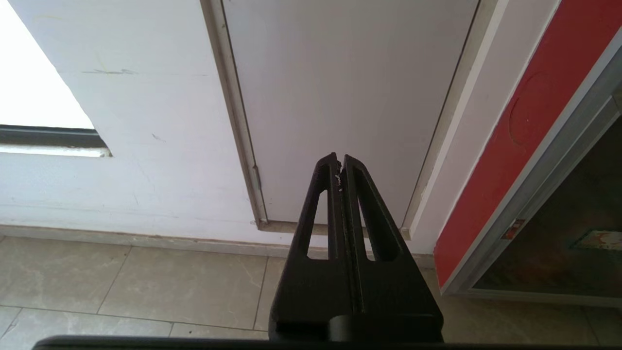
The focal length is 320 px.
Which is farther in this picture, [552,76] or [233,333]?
[233,333]

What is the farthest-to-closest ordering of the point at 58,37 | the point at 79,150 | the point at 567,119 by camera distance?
the point at 79,150
the point at 58,37
the point at 567,119

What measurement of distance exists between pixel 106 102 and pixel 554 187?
107.7cm

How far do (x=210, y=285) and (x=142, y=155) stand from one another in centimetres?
57.1

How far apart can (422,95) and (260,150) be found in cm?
47.3

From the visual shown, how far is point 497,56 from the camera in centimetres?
65.7

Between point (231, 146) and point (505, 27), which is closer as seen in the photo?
point (505, 27)

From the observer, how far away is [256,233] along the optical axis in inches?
48.38

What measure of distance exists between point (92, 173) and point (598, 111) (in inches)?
52.16

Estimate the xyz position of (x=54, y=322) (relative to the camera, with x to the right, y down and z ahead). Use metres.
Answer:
(-0.972, 0.546, 1.183)

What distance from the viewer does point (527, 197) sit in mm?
680

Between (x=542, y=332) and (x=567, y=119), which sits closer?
(x=567, y=119)

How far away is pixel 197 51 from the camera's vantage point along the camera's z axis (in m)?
0.711

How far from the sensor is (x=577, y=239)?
0.778 meters

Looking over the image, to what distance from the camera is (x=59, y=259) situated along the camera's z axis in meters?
1.345

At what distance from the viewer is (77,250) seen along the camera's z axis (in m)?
1.369

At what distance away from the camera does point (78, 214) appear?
4.139ft

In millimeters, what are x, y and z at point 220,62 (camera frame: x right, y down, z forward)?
(-218, -269, 748)

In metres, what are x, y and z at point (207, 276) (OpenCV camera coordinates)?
(-0.423, 0.396, 1.264)

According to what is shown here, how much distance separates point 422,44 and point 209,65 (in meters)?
0.476

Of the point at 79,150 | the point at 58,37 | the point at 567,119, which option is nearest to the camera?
the point at 567,119

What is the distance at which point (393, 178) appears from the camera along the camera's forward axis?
38.93 inches

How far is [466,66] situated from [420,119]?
164 millimetres
